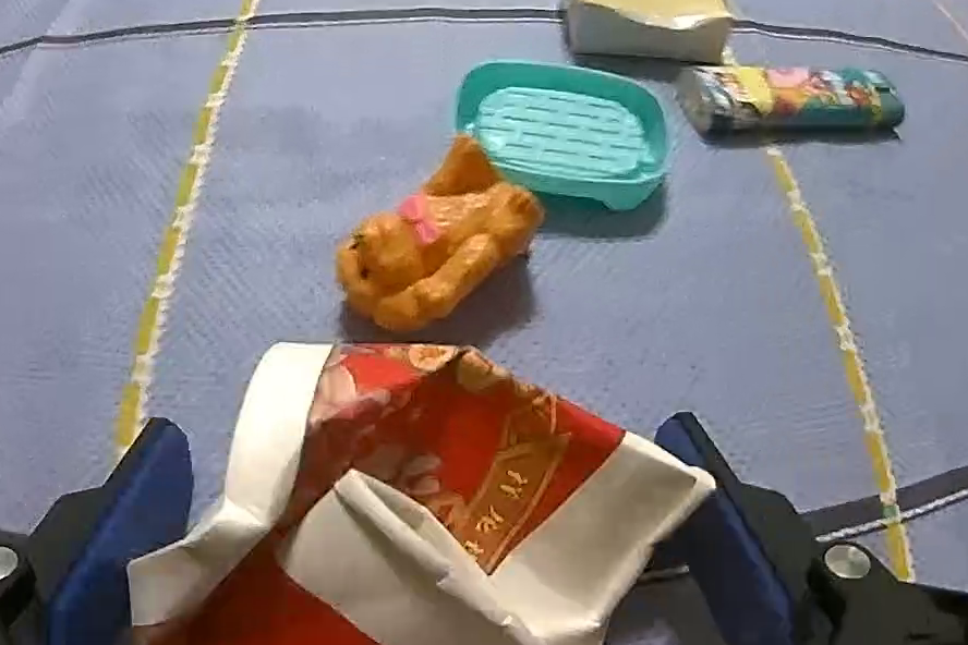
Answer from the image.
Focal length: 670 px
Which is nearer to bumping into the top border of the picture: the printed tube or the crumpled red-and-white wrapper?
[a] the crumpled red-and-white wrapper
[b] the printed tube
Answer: [b] the printed tube
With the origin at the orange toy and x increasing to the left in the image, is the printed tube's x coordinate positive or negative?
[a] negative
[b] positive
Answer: [a] negative
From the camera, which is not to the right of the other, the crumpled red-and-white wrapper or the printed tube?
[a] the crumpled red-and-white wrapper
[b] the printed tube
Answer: [a] the crumpled red-and-white wrapper
